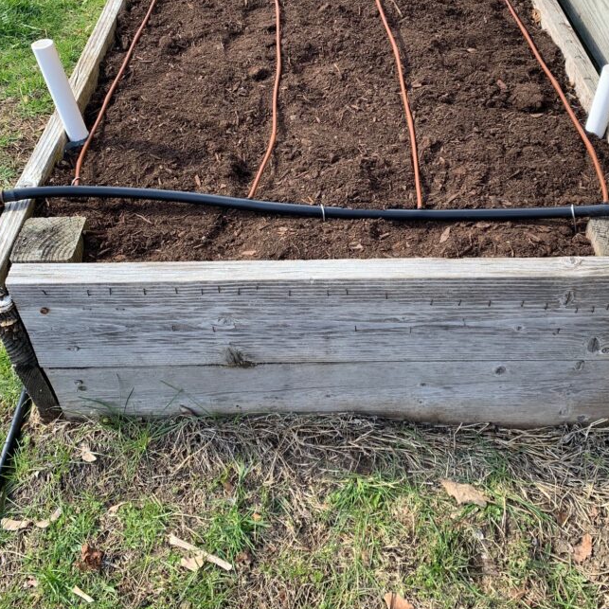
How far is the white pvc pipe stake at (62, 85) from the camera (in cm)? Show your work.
Opposite edges: (40, 39), (80, 143)
Physical size ≈ 35.5 cm
Size in the image = √((80 − 40)² + (143 − 39)²) = 111 px
Focal length ≈ 740 px
Distance = focal length × physical size ÷ size in the image = 740 × 35.5 ÷ 111 = 236.7 cm
